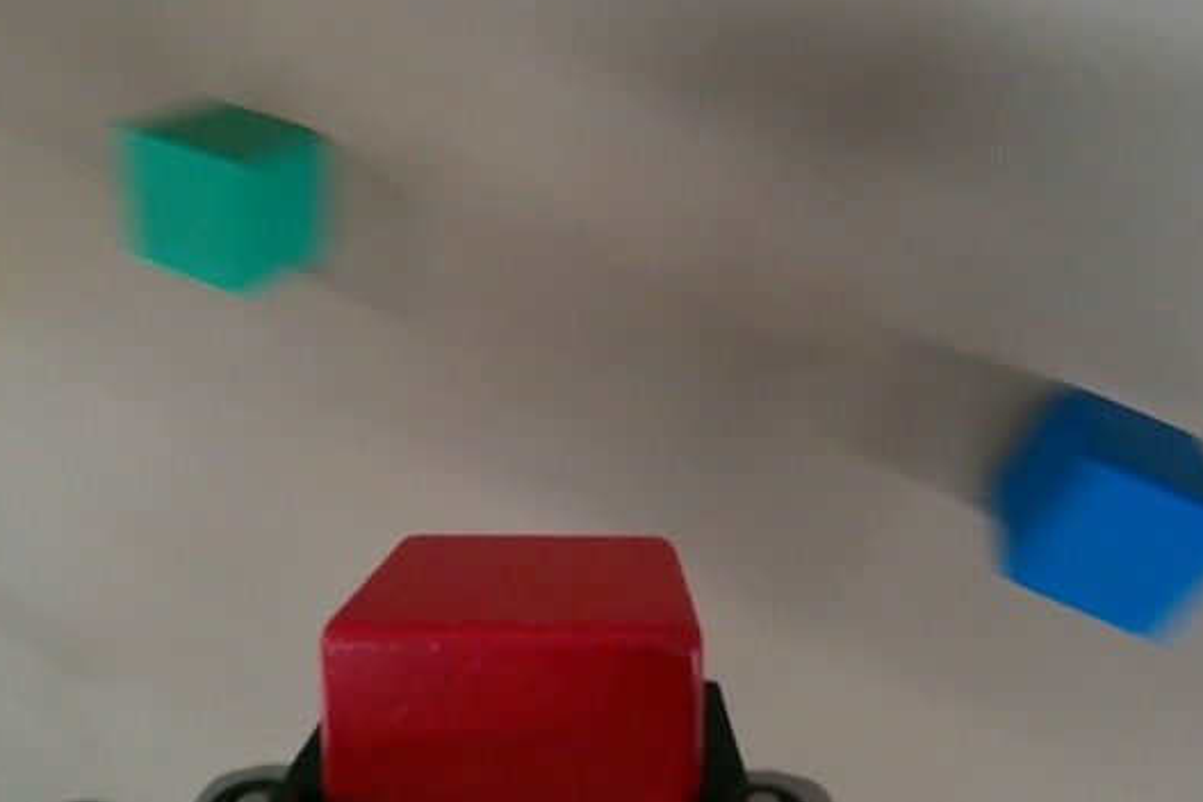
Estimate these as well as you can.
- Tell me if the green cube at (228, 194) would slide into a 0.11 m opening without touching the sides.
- Yes.
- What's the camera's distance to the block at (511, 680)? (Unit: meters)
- 0.115 m.
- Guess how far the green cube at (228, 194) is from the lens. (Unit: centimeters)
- 29.0 cm.
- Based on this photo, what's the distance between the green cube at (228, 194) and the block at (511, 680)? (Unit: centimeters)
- 23.2 cm.
